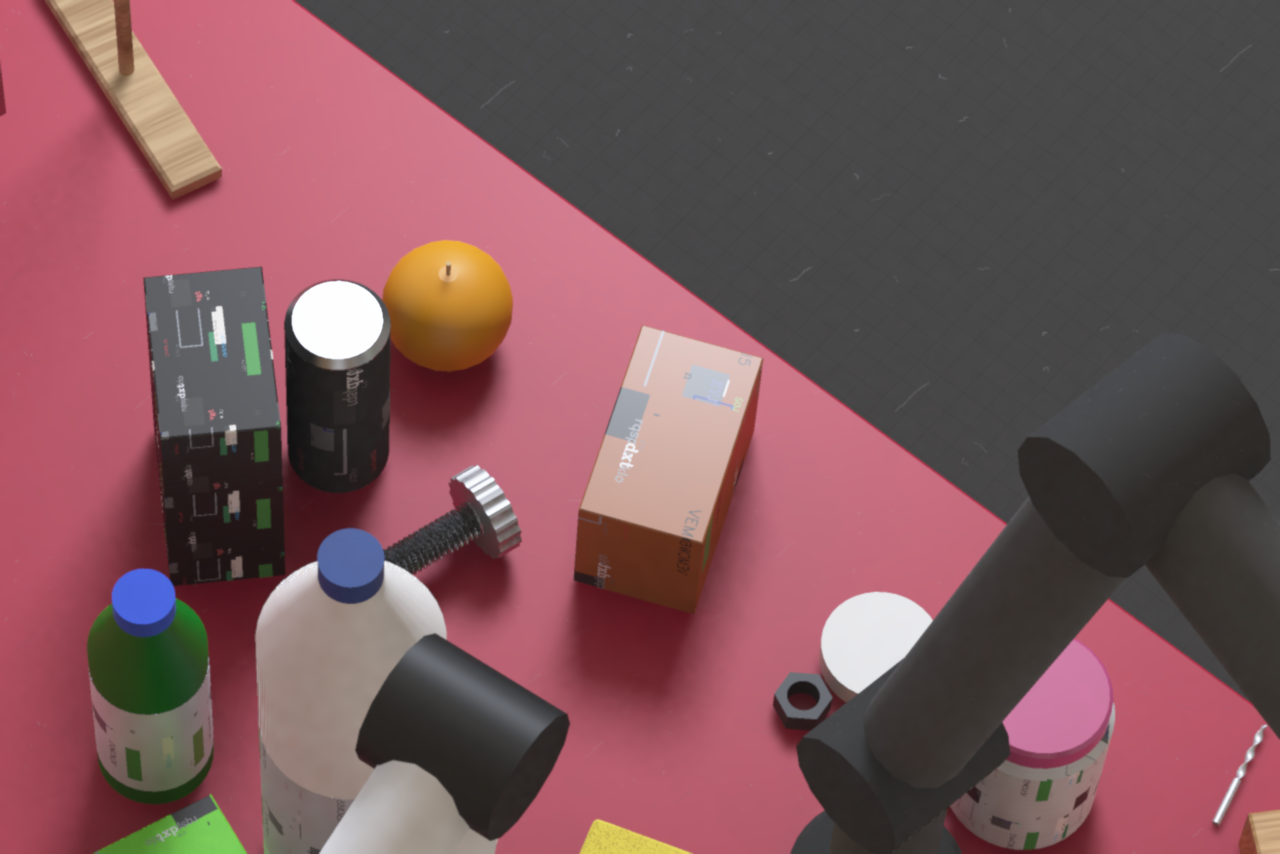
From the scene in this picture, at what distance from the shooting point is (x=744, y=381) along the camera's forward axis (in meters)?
2.642

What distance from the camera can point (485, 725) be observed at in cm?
202.2

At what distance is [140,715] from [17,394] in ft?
0.878

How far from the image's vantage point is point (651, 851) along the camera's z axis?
255.6 centimetres

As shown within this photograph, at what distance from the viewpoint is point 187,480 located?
2561 mm

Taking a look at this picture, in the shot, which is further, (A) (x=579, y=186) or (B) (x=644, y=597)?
(A) (x=579, y=186)

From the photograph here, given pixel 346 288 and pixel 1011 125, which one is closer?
pixel 346 288

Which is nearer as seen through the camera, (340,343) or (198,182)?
(340,343)

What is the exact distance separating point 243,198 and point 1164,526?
0.869 meters

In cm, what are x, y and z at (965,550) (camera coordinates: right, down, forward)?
(16.9, 6.4, 268.6)

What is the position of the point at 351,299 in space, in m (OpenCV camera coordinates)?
(-0.144, -0.064, 2.588)

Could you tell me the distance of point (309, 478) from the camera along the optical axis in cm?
267.5

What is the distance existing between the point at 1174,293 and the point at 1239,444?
4.787 feet

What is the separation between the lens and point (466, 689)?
6.658 ft

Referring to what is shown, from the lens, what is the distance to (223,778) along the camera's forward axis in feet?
8.532

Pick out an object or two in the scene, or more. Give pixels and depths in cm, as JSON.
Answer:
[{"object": "nut", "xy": [807, 687], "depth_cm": 263.3}, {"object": "box", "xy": [216, 425], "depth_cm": 252.7}]

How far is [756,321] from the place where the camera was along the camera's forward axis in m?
3.464

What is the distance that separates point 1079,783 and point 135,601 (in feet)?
1.550
